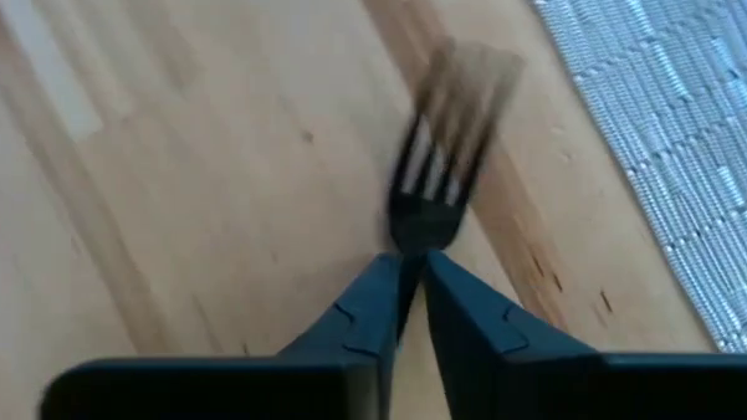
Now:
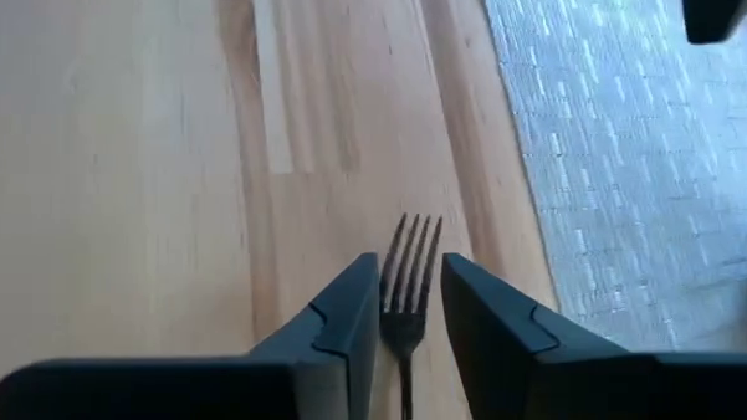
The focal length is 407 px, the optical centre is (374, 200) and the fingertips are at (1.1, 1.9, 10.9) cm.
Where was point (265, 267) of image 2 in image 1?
[119, 268]
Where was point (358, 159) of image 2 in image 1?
[193, 63]
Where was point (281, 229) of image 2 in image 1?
[119, 209]
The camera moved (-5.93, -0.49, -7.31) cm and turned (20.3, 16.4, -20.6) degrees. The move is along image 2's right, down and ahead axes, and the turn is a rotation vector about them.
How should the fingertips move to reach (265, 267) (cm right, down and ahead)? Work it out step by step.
In image 1: (119, 268)
Lens distortion: small
With the camera's turn undone = (119, 268) rotated by (-20.3, -16.4, 20.6) degrees = (-171, 308)
Shift in x = -171 - 265 = -436 px
Pixels from centre = -171 - 374 = -545 px
Depth = (focal length * move right - pixels from centre * move ahead) / shift = (407 * (-5.93) - (-545) * (-7.31)) / (-436) = (-2413.51 - 3983.95) / (-436) = -6397.46 / (-436) = 14.7 cm
Right of the camera = (x - centre x) * depth / focal length = (265 - 374) * 14.7 / 407 = -3.9 cm
Down from the camera = (y - centre y) * depth / focal length = (267 - 200) * 14.7 / 407 = 2.4 cm
From the fingertips = (right, down, depth) - fingertips = (-3.9, 2.4, 14.7) - (1.1, 1.9, 10.9) = (-5.0, 0.5, 3.8) cm
Between the fingers? no
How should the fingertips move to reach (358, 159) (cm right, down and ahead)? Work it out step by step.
In image 1: (193, 63)
Lens distortion: small
With the camera's turn undone = (193, 63) rotated by (-20.3, -16.4, 20.6) degrees = (98, 120)
Shift in x = 98 - 358 = -260 px
Pixels from centre = 98 - 374 = -276 px
Depth = (focal length * move right - pixels from centre * move ahead) / shift = (407 * (-5.93) - (-276) * (-7.31)) / (-260) = (-2413.51 - 2017.56) / (-260) = -4431.07 / (-260) = 17.0 cm
Right of the camera = (x - centre x) * depth / focal length = (358 - 374) * 17.0 / 407 = -0.7 cm
Down from the camera = (y - centre y) * depth / focal length = (159 - 200) * 17.0 / 407 = -1.7 cm
From the fingertips = (right, down, depth) - fingertips = (-0.7, -1.7, 17.0) - (1.1, 1.9, 10.9) = (-1.8, -3.6, 6.1) cm
Between the fingers? no
